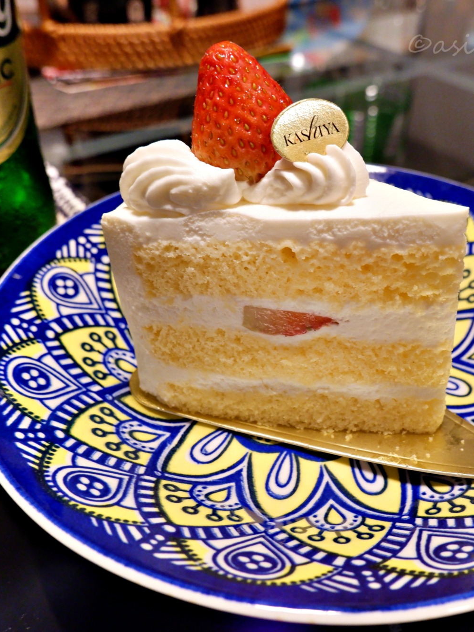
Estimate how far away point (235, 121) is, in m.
0.143
